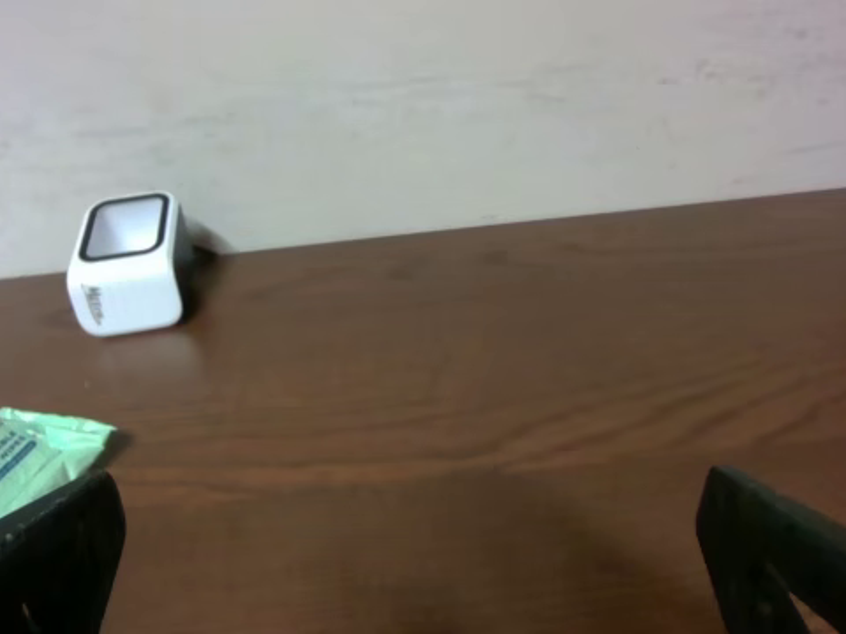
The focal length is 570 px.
Lining my fingers up with the teal tissue packet at [30, 449] takes a sideways move of 9 in left.
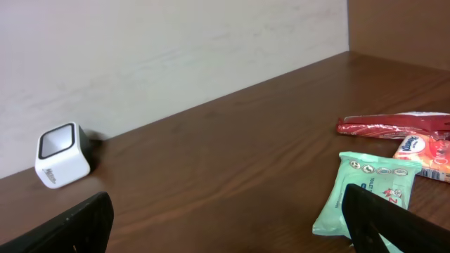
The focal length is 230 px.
Lining my fingers up with the crinkled packet at [383, 175] takes a sideways move of 7 in right.
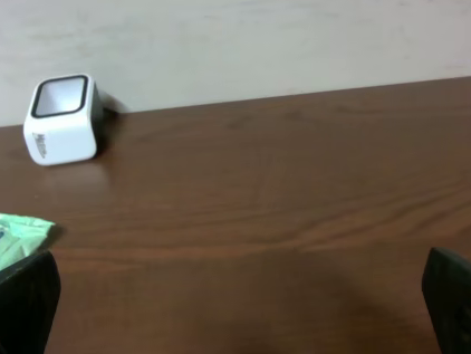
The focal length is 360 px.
Lining my fingers up with the teal tissue packet at [0, 237] takes a sideways move of 9 in left.
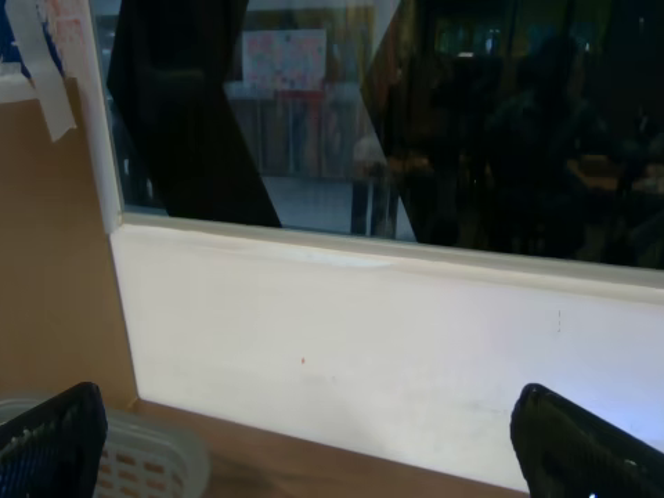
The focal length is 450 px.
Lining my fingers up with the grey plastic basket at [155, 457] takes a sideways move of 6 in left.
